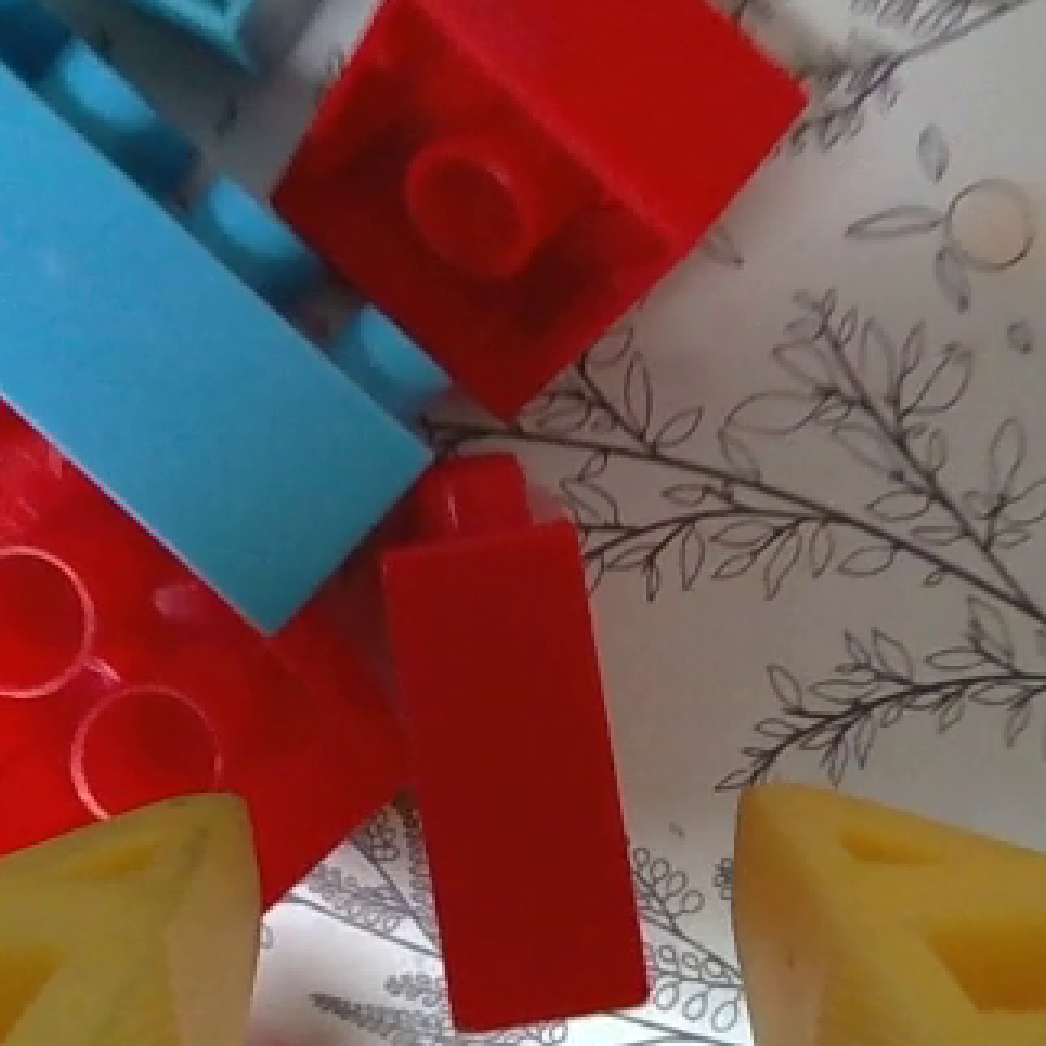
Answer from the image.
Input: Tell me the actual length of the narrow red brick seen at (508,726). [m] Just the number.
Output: 0.038
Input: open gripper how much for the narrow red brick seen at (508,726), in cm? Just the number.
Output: 1.5
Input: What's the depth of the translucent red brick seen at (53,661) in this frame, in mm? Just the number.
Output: 106
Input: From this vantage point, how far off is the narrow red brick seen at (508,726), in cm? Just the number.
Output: 9.6
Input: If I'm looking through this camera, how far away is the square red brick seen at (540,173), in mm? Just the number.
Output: 104
